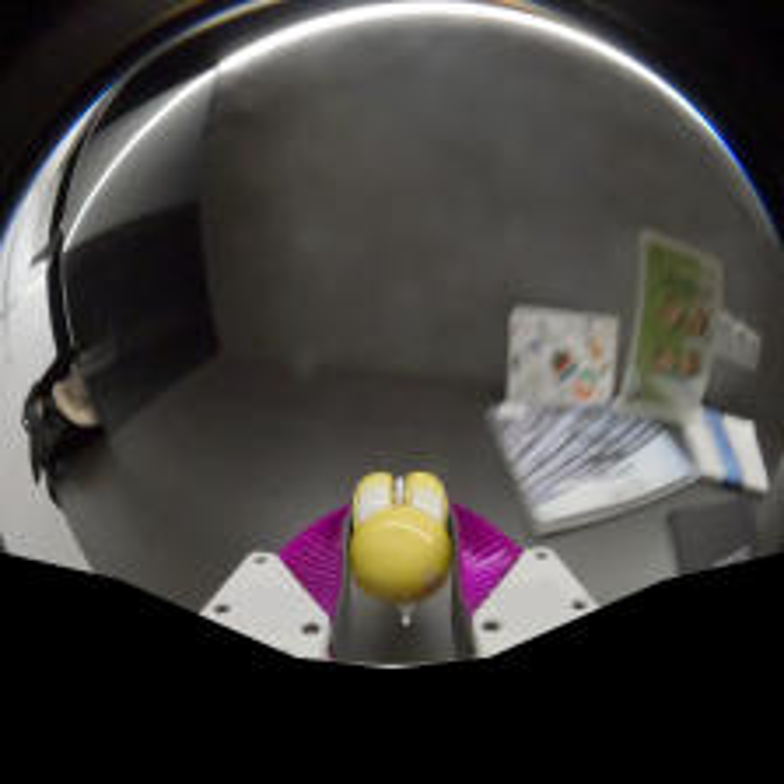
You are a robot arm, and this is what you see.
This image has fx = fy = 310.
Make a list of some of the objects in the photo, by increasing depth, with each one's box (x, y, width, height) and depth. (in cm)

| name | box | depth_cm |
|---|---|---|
| magazine | [490, 402, 210, 134] | 32.5 |
| magazine | [508, 308, 112, 98] | 44.9 |

